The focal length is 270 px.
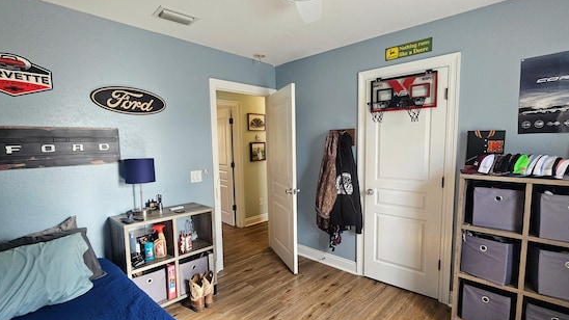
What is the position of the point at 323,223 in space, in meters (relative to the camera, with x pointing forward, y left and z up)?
(2.90, -0.42, -0.68)

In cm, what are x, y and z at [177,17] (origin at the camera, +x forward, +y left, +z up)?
(224, 85, 113)

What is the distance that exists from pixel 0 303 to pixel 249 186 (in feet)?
11.3

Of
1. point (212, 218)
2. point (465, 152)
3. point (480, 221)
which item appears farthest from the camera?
point (212, 218)

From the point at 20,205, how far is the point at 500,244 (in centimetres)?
326

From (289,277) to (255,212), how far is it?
211cm

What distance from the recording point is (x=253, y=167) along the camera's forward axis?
4.80 m

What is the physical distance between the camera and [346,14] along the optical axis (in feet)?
7.10

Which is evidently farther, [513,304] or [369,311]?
[369,311]

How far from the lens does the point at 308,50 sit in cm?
301

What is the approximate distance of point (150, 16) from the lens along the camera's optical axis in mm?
2247

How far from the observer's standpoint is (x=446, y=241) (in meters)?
2.29

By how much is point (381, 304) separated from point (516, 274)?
1.04 m

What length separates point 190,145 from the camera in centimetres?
282

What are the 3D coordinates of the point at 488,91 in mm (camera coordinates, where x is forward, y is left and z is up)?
(2064, -1565, 519)

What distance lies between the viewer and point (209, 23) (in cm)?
236

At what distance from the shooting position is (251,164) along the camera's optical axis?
4.76 metres

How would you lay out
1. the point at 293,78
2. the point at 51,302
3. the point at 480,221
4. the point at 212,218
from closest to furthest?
the point at 51,302 → the point at 480,221 → the point at 212,218 → the point at 293,78

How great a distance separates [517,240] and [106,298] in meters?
2.62

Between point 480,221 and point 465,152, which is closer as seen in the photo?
point 480,221

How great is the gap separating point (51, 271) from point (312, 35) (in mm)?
2611

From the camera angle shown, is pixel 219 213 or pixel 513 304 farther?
pixel 219 213

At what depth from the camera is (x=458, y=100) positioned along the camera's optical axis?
220 cm
